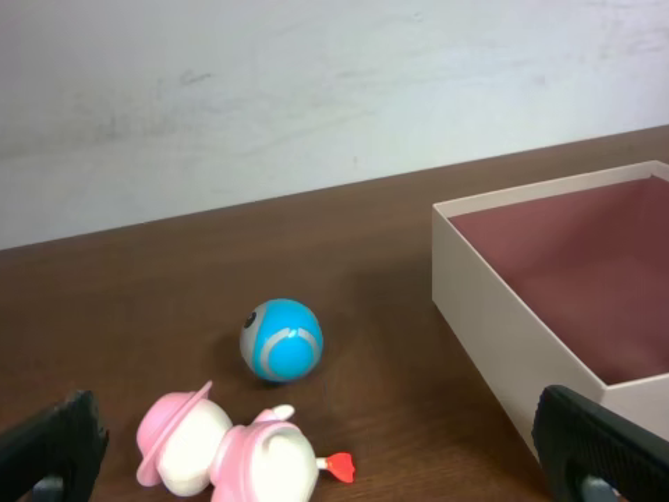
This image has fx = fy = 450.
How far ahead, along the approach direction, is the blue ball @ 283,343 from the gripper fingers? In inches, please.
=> 6.9 in.
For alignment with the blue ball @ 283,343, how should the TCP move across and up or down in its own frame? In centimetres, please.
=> 2.6 cm left, then 11.6 cm down.
